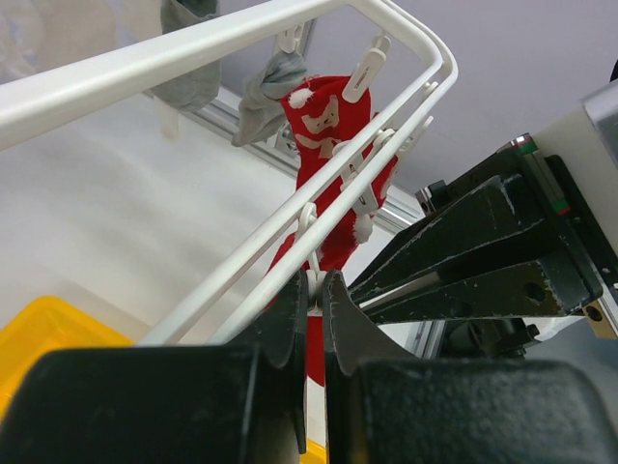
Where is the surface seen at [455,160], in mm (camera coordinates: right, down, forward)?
(266, -135, 707)

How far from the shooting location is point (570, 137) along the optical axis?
0.129 meters

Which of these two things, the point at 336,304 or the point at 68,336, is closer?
the point at 336,304

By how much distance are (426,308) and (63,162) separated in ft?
2.005

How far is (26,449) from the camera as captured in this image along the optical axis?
0.096ft

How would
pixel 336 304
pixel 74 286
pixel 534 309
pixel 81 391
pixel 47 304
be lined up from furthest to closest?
1. pixel 74 286
2. pixel 47 304
3. pixel 534 309
4. pixel 336 304
5. pixel 81 391

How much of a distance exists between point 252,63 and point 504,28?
430mm

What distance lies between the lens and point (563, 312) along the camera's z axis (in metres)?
0.127

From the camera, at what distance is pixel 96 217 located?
0.541 metres

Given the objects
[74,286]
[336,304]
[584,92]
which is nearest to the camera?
[336,304]

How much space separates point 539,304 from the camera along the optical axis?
0.132 meters

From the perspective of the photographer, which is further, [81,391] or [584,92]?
[584,92]

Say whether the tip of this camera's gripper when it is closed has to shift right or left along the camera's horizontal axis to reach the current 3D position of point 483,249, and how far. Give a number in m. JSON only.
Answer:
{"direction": "right", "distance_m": 0.066}

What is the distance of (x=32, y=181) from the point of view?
1.781ft

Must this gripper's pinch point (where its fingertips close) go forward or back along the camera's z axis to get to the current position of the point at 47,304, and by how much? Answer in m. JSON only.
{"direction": "forward", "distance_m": 0.258}

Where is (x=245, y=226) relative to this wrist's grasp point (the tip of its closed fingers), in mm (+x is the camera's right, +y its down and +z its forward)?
(-110, -29, 452)

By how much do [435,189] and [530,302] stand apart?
0.303 ft

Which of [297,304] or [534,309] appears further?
[534,309]

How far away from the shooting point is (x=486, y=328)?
47.9cm

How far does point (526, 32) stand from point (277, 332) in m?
0.614

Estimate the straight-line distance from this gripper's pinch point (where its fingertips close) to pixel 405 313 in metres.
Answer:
0.051

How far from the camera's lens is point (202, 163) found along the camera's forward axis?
25.34 inches

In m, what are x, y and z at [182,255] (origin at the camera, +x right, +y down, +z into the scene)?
(-0.191, 0.033, 0.546)

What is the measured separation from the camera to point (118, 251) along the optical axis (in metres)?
0.523

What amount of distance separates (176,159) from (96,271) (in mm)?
227

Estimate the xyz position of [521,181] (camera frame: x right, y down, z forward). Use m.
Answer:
(0.074, -0.018, 0.133)

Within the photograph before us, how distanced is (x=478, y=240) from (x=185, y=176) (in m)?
0.558
